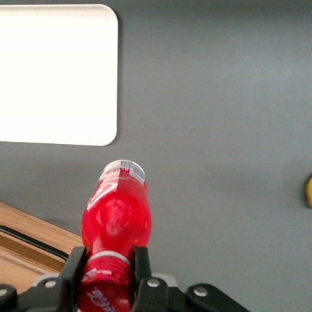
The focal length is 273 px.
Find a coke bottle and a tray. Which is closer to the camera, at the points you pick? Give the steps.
Coke bottle: at (116, 219), depth ≈ 16.2 cm
Tray: at (29, 70), depth ≈ 55.3 cm
Depths: 16.2 < 55.3
Answer: coke bottle
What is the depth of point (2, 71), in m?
0.559
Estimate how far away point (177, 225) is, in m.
0.616
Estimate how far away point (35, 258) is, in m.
0.521
